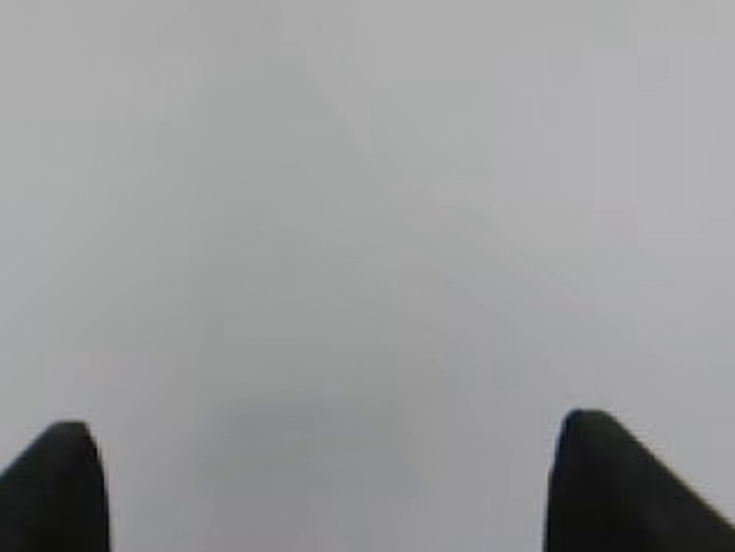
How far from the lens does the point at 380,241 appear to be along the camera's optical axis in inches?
14.69

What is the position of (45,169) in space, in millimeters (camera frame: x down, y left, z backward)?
(-36, 109, -382)

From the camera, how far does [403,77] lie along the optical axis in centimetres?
40.5

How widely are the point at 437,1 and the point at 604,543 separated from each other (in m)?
0.345

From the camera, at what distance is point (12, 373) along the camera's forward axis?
1.140ft

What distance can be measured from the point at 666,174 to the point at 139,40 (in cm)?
19.2

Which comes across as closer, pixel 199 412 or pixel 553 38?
pixel 199 412

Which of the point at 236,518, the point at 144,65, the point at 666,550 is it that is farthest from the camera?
the point at 144,65

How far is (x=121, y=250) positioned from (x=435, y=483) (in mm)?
127

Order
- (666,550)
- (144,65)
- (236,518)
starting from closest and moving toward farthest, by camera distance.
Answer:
(666,550) < (236,518) < (144,65)

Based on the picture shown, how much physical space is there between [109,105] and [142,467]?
133 millimetres

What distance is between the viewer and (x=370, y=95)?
400 mm

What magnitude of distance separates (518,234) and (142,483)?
0.476 ft

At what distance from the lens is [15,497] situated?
0.098 m

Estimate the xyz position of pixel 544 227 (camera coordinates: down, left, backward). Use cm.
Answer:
(-1.6, -5.9, -37.8)

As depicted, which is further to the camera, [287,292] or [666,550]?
[287,292]

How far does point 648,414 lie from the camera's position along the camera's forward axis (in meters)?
0.349

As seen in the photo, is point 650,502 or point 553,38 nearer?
point 650,502

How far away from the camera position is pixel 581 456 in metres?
0.109

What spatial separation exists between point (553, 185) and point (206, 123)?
121mm

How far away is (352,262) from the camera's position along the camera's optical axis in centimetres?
36.9

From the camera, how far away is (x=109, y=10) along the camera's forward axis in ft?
1.360

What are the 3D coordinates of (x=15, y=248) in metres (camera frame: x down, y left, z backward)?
(-0.009, 0.115, -0.368)
